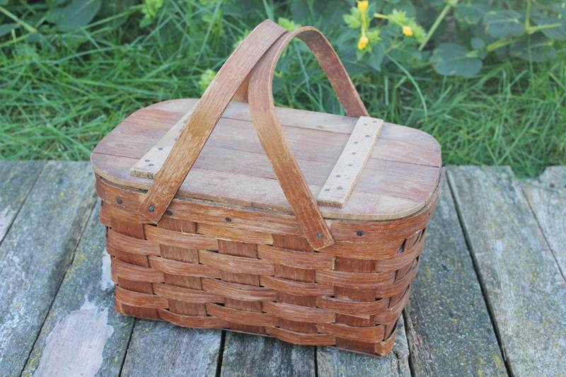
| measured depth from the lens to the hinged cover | 115 cm. |
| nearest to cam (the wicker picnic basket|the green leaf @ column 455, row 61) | The wicker picnic basket. |
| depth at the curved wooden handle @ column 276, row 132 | 103 cm. |
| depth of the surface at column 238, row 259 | 112 cm. |
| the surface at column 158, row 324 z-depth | 123 cm. |
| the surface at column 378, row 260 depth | 110 cm. |
